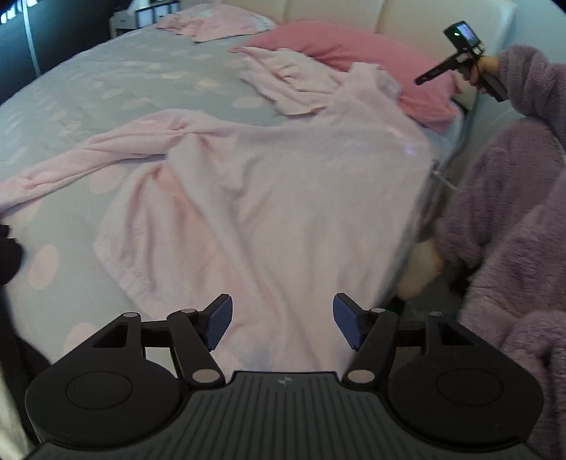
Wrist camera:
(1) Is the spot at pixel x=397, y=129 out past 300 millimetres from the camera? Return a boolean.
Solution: True
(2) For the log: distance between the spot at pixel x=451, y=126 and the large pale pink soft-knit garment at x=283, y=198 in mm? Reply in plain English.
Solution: Around 600 millimetres.
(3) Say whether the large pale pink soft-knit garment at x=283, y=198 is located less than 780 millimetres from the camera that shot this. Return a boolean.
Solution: True
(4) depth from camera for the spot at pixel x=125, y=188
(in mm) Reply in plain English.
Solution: Somewhere near 347 millimetres.
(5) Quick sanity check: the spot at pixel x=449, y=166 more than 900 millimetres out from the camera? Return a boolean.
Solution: False
